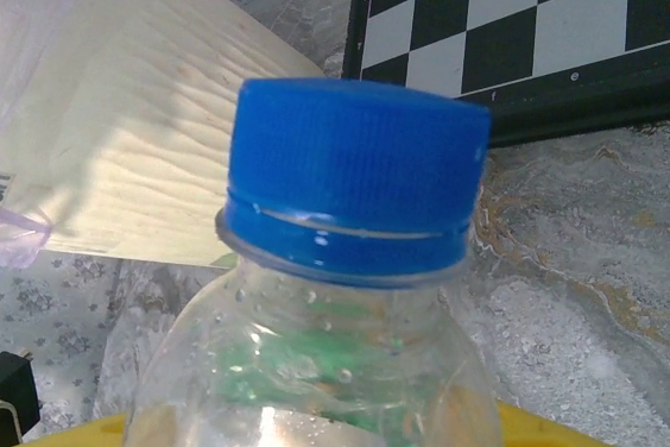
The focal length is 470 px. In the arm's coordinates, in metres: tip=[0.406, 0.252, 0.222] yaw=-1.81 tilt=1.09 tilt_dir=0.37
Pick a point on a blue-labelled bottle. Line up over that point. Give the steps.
Blue-labelled bottle: pixel (315, 395)
Where the gripper would land: (607, 416)
Offset right in the image ≈ 0.025 m, after correcting for the viewing angle (in raw pixels, the point is left of the landing spot)
Offset up in the image ≈ 0.003 m
Image right, in the arm's axes = (cos(yaw), sin(yaw)) = (cos(-1.81), sin(-1.81)) = (-0.237, -0.972)
Image up, in the arm's axes = (-sin(yaw), cos(yaw)) = (0.972, -0.237)
Move = offset right · image right + offset up · image up = 0.025 · (-0.237, -0.972) + 0.003 · (0.972, -0.237) = (-0.003, -0.025) m
Target = tip + move = (0.406, 0.252) + (-0.003, -0.025) = (0.403, 0.227) m
Length of the move = √((-0.003)² + (-0.025)²) = 0.025 m
Lined up before moving (within 0.02 m)? 0.025 ≥ 0.02, so no
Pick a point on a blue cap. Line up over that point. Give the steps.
Blue cap: pixel (354, 175)
Where the gripper would land: (607, 416)
Offset right in the image ≈ 0.040 m, after correcting for the viewing angle (in raw pixels, the point is left of the landing spot)
Offset up in the image ≈ 0.030 m
Image right, in the arm's axes = (cos(yaw), sin(yaw)) = (cos(-1.81), sin(-1.81)) = (-0.237, -0.972)
Image up, in the arm's axes = (-sin(yaw), cos(yaw)) = (0.972, -0.237)
Move = offset right · image right + offset up · image up = 0.040 · (-0.237, -0.972) + 0.030 · (0.972, -0.237) = (0.020, -0.046) m
Target = tip + move = (0.406, 0.252) + (0.020, -0.046) = (0.426, 0.206) m
Length of the move = √(0.020² + (-0.046)²) = 0.050 m
Lined up before moving (within 0.02 m)? 0.050 ≥ 0.02, so no
